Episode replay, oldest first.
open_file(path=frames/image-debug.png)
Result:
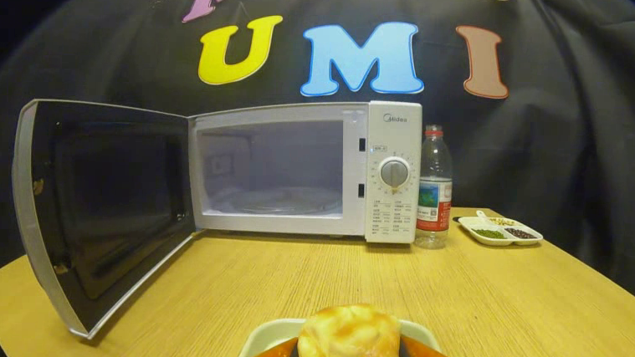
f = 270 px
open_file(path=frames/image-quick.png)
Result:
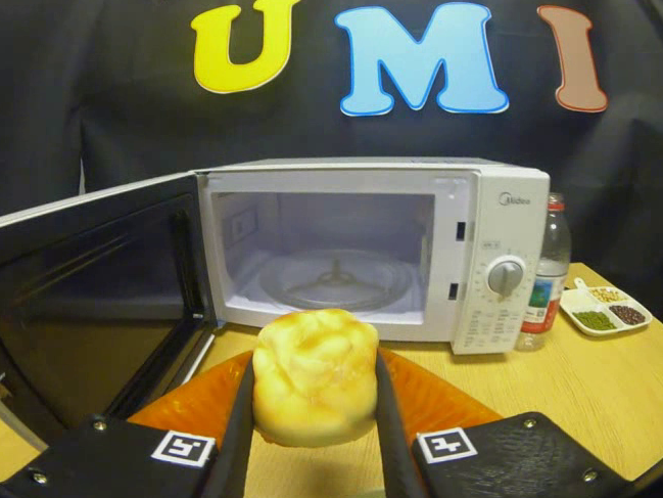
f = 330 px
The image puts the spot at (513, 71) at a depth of 19.5 inches.
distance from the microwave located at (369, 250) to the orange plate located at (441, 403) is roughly 19.9 inches
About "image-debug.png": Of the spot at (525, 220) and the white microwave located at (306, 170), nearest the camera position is the white microwave located at (306, 170).
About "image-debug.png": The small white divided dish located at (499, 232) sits 17.0 inches from the camera.
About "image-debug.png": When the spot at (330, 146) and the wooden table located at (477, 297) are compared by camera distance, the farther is the spot at (330, 146).
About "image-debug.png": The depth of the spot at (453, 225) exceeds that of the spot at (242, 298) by 9.5 inches.
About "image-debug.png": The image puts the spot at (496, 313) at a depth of 8.0 inches.
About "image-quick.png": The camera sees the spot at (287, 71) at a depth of 24.2 inches.
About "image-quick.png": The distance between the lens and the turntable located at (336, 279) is 19.4 inches.
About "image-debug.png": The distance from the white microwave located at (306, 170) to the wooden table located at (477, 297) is 13.0 inches.
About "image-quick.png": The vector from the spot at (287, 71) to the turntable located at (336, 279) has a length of 20.1 inches.
